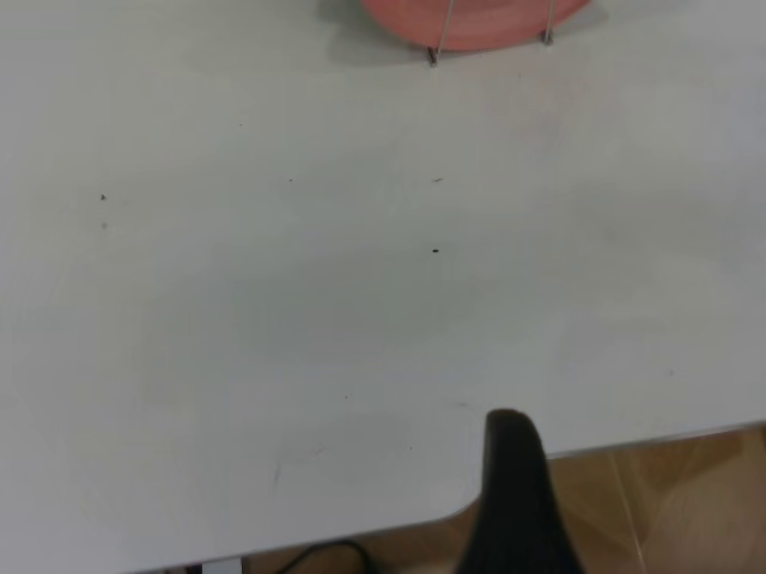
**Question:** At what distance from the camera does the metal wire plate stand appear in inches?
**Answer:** 20.5in

